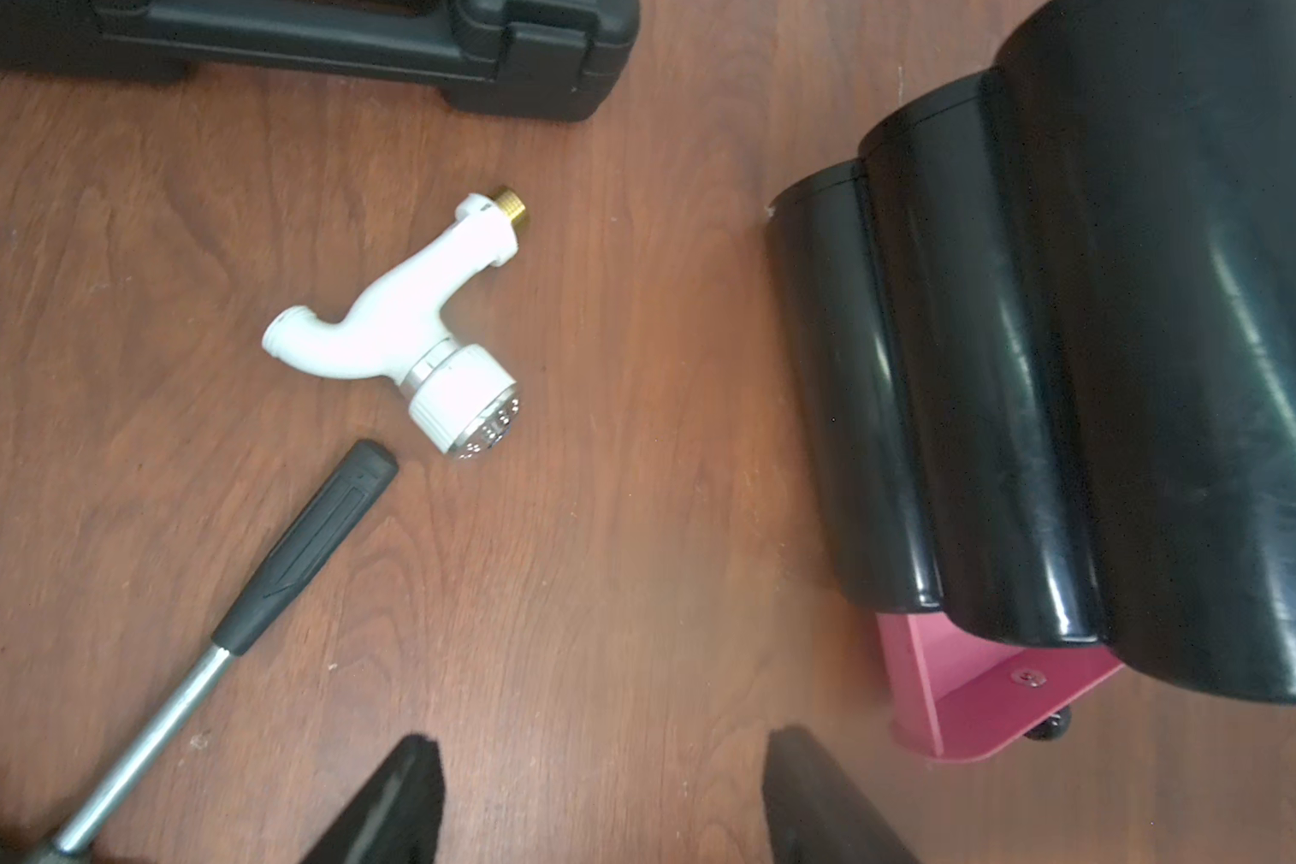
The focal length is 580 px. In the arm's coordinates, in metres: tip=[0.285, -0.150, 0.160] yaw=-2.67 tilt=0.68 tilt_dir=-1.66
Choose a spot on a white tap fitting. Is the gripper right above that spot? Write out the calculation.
White tap fitting: at (415, 320)
Where the gripper would land: (464, 586)
Gap right in the image ≈ -0.024 m
Gap up in the image ≈ 0.096 m
Image right, in the arm's axes = (cos(yaw), sin(yaw)) = (cos(-2.67), sin(-2.67)) = (-0.891, -0.454)
Image up, in the arm's axes = (-sin(yaw), cos(yaw)) = (0.454, -0.891)
Move = gap right · image right + gap up · image up = -0.024 · (-0.891, -0.454) + 0.096 · (0.454, -0.891) = (0.065, -0.075) m
Goal = tip + move = (0.285, -0.150) + (0.065, -0.075) = (0.350, -0.225) m
Distance to move = √(0.065² + (-0.075)²) = 0.099 m
Lined up (within 0.02 m)? 0.099 ≥ 0.02, so no
